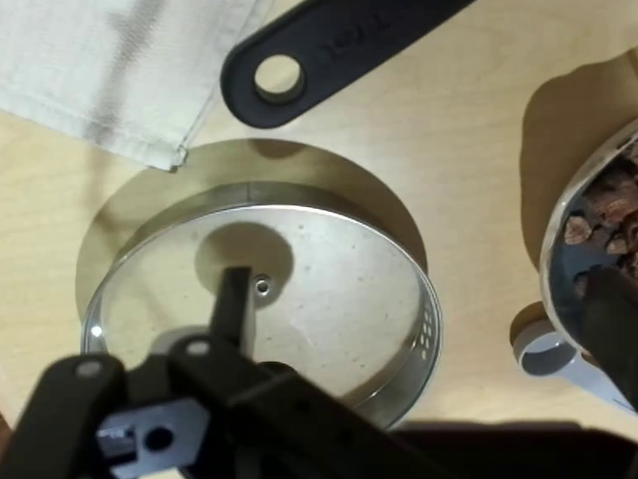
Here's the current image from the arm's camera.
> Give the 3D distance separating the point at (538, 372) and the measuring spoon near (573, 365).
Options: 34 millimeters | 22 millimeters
22 millimeters
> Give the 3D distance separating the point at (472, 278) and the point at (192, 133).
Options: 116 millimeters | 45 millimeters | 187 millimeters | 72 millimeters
187 millimeters
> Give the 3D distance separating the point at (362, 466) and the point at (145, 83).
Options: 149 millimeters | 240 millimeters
240 millimeters
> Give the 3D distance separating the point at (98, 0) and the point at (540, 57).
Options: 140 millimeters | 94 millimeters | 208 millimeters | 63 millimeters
208 millimeters
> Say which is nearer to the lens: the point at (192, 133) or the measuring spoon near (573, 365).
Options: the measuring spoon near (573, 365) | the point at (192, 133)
the point at (192, 133)
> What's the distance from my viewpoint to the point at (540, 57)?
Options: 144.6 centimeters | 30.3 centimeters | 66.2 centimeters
30.3 centimeters
